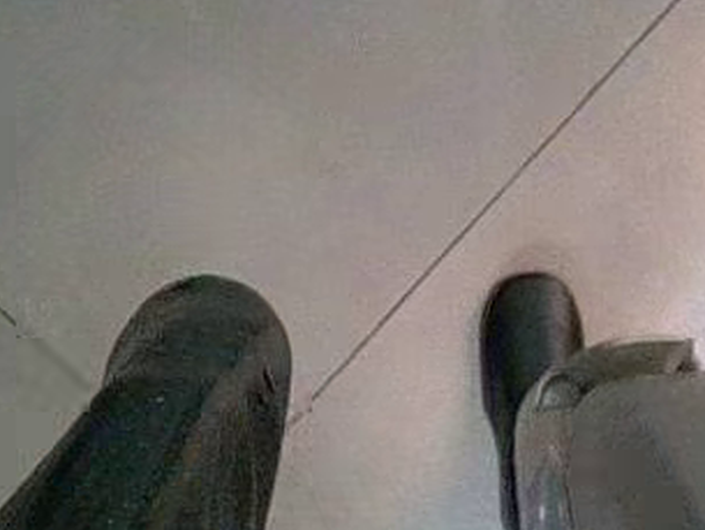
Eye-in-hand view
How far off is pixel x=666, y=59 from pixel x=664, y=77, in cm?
1.2 cm
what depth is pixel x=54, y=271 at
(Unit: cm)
65.2 cm
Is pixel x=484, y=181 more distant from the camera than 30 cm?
yes
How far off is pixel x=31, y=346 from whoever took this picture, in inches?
25.9 in
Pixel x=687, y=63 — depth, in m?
0.595 m
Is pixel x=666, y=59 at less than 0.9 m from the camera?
yes
